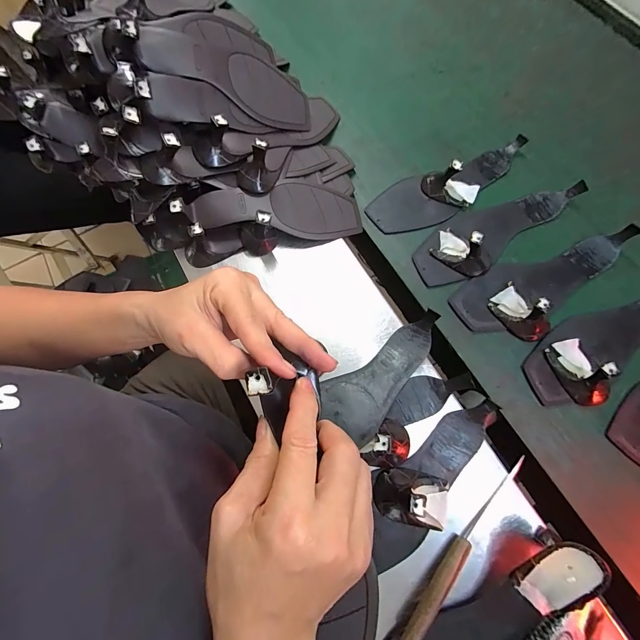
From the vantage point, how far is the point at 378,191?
0.467 meters

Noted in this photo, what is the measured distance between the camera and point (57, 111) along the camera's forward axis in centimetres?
41.3

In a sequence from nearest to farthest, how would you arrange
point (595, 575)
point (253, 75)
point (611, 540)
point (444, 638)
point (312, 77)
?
point (595, 575), point (444, 638), point (611, 540), point (253, 75), point (312, 77)

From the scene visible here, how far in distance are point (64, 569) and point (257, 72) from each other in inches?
20.32

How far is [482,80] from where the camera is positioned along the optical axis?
0.528m

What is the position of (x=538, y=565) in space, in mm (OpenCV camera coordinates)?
(186, 208, 281)

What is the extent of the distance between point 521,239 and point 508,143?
15.4 cm

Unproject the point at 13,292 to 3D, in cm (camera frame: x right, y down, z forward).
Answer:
(-27.2, -2.4, 29.4)

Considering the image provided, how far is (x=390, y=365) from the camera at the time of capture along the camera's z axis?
0.368 meters

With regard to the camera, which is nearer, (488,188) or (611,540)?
(611,540)

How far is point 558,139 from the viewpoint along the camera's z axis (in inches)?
18.94

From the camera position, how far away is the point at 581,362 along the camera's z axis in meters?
0.372

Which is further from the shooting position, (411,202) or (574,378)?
(411,202)

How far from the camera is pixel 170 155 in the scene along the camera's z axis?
0.363m

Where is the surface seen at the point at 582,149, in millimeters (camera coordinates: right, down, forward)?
(373, -243, 472)

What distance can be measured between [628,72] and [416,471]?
0.696 m

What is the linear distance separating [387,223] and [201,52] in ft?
0.980

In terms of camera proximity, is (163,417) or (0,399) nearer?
(0,399)

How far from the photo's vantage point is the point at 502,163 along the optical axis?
1.546ft

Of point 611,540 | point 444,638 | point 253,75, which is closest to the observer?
point 444,638

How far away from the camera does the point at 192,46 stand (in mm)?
379

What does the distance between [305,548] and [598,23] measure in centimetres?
87.7

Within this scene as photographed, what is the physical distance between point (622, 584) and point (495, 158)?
1.681 ft
